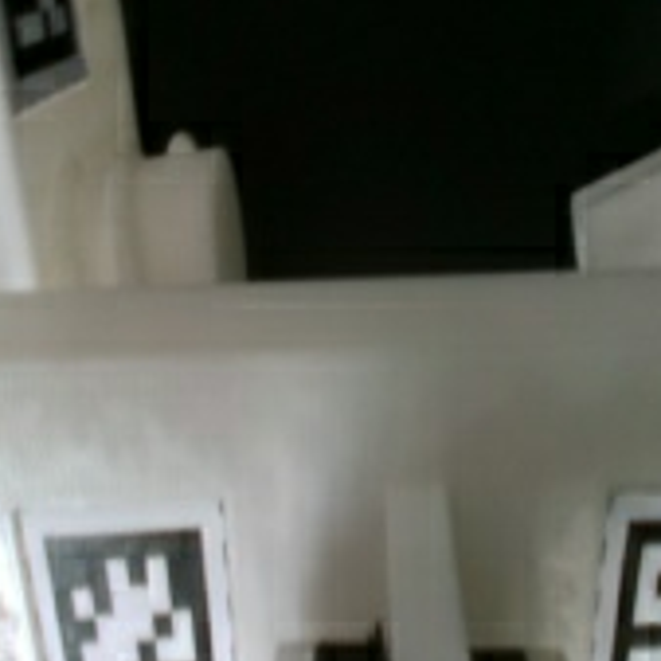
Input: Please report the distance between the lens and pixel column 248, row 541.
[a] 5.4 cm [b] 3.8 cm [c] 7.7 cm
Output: c
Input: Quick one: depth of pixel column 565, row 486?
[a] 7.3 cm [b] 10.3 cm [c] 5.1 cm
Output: a
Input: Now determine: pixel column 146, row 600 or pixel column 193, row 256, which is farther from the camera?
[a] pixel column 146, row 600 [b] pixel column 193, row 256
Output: b
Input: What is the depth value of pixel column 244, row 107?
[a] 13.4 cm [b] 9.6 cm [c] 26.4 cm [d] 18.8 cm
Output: a
